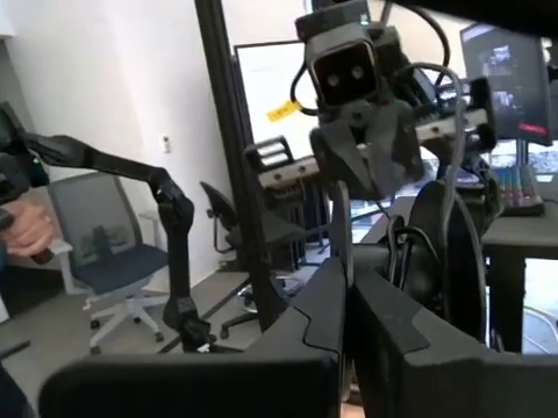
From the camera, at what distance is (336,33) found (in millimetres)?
276

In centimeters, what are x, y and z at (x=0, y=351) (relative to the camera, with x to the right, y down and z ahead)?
(-184.4, 94.8, 262.7)

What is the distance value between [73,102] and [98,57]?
0.44 meters

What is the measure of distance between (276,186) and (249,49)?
250.0 centimetres

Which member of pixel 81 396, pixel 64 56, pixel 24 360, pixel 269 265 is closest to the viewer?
pixel 81 396

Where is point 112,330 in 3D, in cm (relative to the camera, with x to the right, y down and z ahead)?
(-111.9, 82.1, 261.3)

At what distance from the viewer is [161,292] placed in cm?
282.2

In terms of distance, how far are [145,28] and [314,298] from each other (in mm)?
3034

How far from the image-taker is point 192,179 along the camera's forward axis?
3.01 metres

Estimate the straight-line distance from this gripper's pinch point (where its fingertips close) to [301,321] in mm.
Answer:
44

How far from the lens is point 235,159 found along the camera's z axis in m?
0.66

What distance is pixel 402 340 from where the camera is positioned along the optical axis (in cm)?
5.9

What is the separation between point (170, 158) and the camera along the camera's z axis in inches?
112.99

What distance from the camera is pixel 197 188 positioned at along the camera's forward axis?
120.19 inches

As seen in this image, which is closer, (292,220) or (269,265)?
(269,265)

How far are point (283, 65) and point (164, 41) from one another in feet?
2.88

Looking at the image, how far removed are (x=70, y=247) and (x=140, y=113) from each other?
1002 mm

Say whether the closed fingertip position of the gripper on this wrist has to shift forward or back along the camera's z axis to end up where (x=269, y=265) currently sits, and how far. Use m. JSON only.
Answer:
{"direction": "forward", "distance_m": 0.610}

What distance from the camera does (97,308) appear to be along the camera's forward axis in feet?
8.70

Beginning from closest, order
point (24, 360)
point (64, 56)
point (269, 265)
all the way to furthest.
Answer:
1. point (269, 265)
2. point (24, 360)
3. point (64, 56)

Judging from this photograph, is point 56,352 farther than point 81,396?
Yes

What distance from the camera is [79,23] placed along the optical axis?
8.653ft

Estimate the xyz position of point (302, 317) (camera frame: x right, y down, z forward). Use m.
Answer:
(0.005, 0.020, 0.069)

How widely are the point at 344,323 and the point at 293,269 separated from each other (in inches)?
119.96

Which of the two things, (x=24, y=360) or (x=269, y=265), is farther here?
(x=24, y=360)

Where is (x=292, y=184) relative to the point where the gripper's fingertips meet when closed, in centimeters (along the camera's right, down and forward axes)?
(-0.9, -3.8, 17.9)

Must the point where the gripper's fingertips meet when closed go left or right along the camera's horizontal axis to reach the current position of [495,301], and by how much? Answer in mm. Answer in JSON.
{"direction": "right", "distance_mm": 495}
